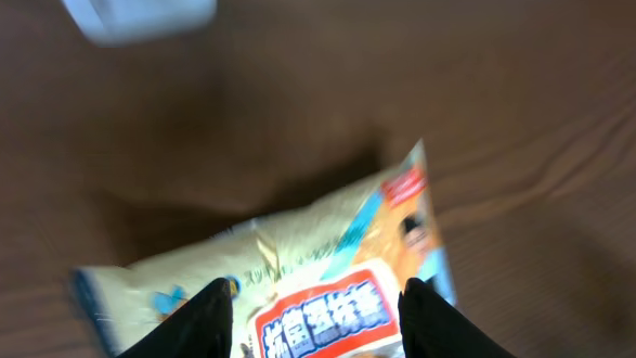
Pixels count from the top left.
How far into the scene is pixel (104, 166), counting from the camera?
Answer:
21.7 centimeters
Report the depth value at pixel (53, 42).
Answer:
22.2 centimeters
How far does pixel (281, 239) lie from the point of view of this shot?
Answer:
18.9 centimeters
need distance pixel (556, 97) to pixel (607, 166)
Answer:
9.0 centimeters
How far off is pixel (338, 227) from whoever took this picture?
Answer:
19.8 centimeters
